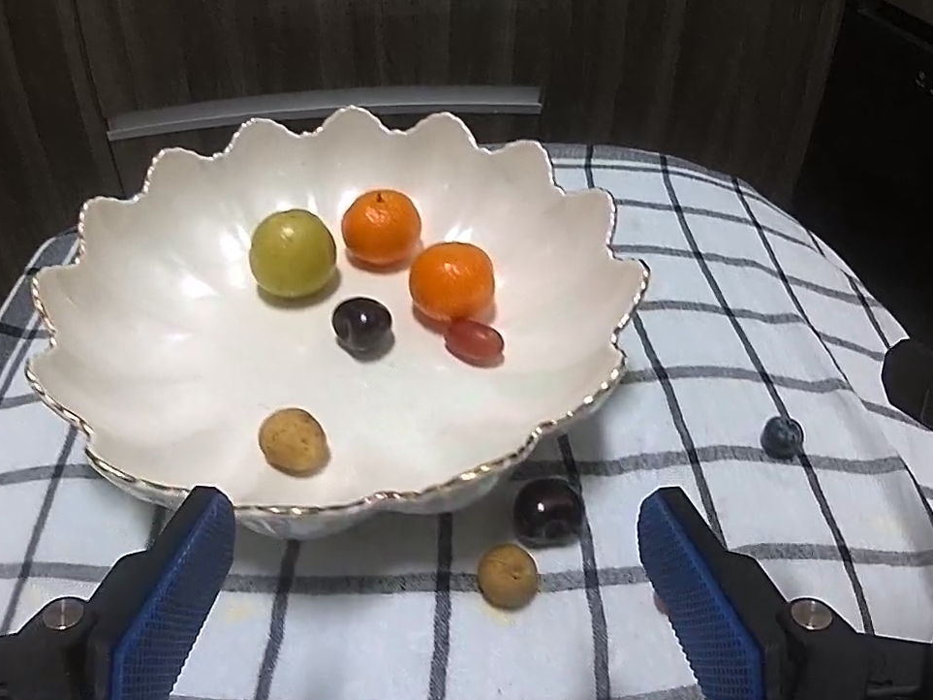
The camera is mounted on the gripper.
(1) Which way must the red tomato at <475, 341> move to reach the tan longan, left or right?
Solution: left
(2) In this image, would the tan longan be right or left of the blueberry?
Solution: left
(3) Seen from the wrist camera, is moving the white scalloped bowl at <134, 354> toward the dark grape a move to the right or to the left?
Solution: right
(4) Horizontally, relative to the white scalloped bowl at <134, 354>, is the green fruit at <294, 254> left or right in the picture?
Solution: right
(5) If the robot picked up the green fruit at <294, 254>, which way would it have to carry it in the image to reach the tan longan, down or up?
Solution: down
